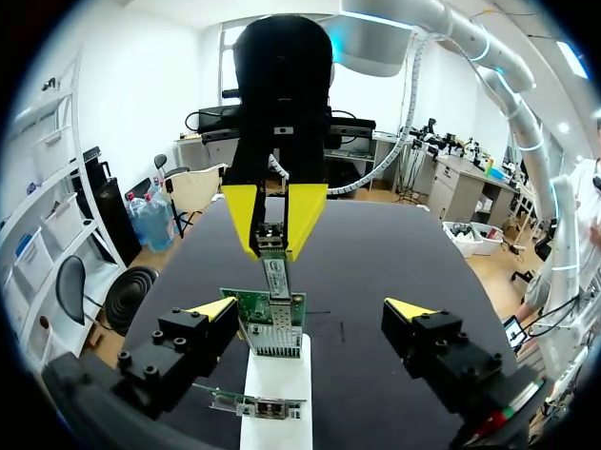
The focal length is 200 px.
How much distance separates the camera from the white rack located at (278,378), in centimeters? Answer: 18.9 cm
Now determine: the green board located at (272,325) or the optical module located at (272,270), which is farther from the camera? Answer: the green board
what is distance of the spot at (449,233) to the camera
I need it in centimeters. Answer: 142.0 cm
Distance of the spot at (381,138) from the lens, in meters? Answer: 2.100 m
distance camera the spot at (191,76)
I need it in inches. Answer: 80.1 in
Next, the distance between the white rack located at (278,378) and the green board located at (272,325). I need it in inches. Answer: 3.9 in
